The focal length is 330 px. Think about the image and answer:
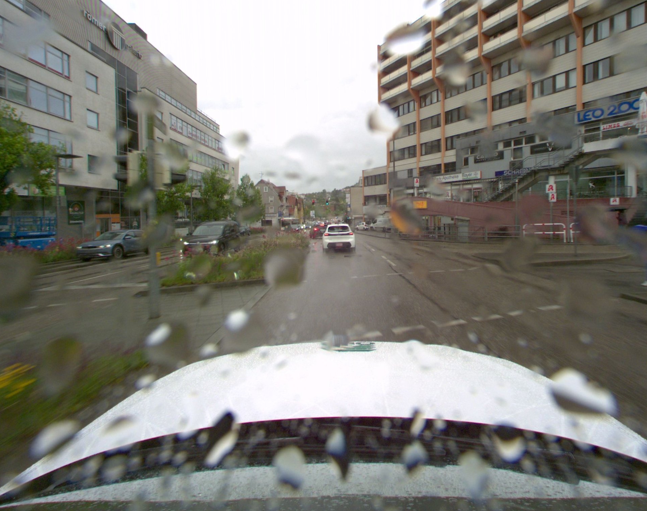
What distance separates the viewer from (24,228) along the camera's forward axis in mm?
23554

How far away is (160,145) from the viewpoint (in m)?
5.50

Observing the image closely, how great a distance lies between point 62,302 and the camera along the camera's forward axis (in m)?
7.79

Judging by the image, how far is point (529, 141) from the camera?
29.2 metres

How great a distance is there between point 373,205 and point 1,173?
50.6 m

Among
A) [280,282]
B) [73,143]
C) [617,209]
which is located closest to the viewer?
[280,282]

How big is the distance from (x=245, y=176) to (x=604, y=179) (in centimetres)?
6022

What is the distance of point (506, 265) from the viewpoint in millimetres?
10630

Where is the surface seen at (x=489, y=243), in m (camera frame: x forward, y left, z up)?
(19.01, -10.01, 0.74)

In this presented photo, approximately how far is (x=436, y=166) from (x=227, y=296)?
45.1 m

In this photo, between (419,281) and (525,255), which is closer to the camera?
(419,281)

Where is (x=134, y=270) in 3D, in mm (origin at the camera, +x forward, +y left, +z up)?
(13156, 7150, -502)

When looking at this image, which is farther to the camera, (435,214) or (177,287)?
(435,214)

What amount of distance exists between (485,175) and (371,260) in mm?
27304

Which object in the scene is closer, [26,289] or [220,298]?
[220,298]

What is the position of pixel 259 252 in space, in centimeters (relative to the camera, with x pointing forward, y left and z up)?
(1161, 217, 15)

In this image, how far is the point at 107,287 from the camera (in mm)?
9378

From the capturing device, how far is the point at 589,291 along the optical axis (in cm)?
667

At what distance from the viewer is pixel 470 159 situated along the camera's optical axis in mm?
34963

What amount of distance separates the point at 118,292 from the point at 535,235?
22.2 m

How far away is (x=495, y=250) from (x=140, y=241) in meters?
19.9

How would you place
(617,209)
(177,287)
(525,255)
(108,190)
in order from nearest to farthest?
(177,287) < (525,255) < (617,209) < (108,190)

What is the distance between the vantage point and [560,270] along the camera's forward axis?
933cm
